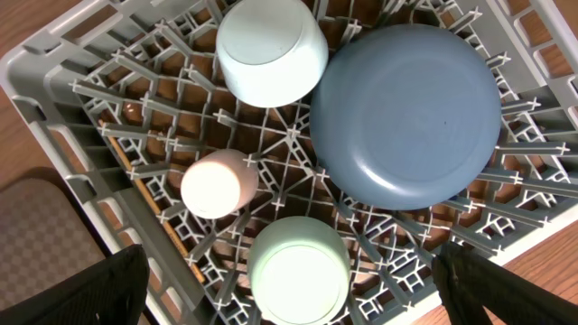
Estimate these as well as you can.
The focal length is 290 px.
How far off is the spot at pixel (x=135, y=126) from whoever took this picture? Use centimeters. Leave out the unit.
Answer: 35.2
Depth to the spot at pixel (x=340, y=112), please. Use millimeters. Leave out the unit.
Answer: 278
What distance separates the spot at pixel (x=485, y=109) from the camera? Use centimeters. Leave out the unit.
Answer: 27.9
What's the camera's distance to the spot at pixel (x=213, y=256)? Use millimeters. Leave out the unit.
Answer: 377
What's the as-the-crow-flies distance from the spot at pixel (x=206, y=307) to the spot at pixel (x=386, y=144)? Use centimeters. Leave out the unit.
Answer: 29.3
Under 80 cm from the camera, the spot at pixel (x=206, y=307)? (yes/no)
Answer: yes
